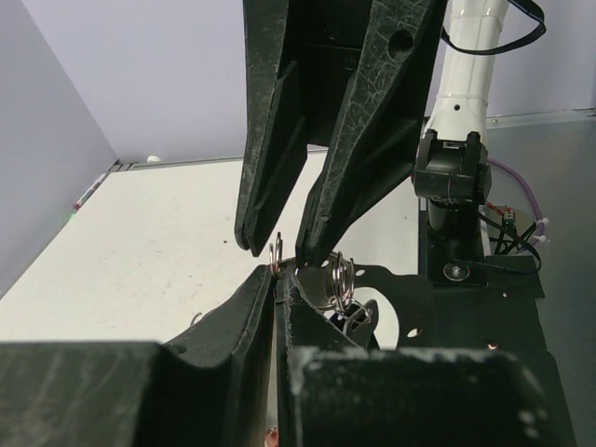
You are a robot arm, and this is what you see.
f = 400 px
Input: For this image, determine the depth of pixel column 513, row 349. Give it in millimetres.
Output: 419 millimetres
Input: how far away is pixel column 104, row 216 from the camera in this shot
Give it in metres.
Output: 0.812 metres
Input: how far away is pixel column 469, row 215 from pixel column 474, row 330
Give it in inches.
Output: 5.6 inches
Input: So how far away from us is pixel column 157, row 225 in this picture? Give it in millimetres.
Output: 742 millimetres
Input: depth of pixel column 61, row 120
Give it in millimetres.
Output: 864 millimetres
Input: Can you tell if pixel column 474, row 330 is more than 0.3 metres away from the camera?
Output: yes
